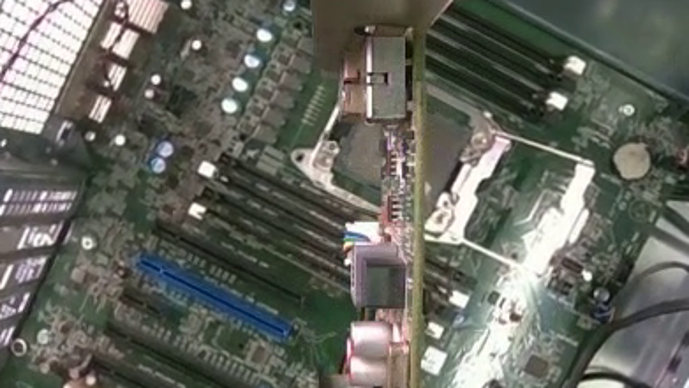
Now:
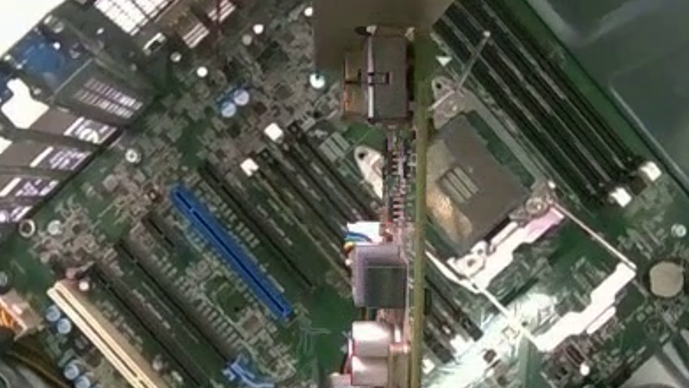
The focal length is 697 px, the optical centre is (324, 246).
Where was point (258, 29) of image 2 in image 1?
[155, 79]
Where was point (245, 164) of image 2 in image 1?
[193, 210]
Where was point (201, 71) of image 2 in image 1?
[119, 139]
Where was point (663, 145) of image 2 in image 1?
[578, 35]
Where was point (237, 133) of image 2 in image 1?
[175, 183]
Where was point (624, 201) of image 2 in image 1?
[562, 104]
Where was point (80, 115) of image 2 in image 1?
[24, 226]
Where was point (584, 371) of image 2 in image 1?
[587, 277]
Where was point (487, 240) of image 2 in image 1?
[447, 191]
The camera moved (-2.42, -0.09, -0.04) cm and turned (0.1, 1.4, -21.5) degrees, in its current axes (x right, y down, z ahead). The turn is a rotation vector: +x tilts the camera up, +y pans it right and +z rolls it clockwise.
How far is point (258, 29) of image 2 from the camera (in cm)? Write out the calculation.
Match in image 1: (155, 79)
Lens distortion: small
Corrected for the turn = (155, 79) rotated by (-0.1, -1.4, 21.5) degrees = (211, 26)
Disparity in x = 211 - 258 = -47 px
Pixels from centre = 211 - 324 = -113 px
Depth = (focal length * move right - pixels from centre * move ahead) / disparity = (697 * (-2.42) - (-113) * (-0.04)) / (-47) = (-1686.74 - 4.52) / (-47) = -1691.26 / (-47) = 36.0 cm
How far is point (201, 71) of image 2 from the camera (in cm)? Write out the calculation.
Match in image 1: (119, 139)
Lens distortion: small
Corrected for the turn = (119, 139) rotated by (-0.1, -1.4, 21.5) degrees = (155, 68)
Disparity in x = 155 - 201 = -46 px
Pixels from centre = 155 - 324 = -169 px
Depth = (focal length * move right - pixels from centre * move ahead) / disparity = (697 * (-2.42) - (-169) * (-0.04)) / (-46) = (-1686.74 - 6.76) / (-46) = -1693.5 / (-46) = 36.8 cm
